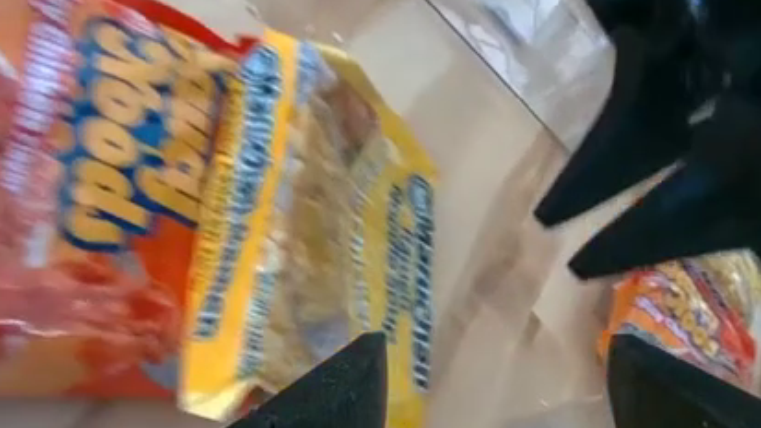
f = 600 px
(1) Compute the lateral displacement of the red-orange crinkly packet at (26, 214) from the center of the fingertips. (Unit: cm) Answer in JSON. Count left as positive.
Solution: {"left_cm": 11.7}
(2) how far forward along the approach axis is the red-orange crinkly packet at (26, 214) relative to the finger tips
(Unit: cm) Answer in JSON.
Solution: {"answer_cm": 4.9}
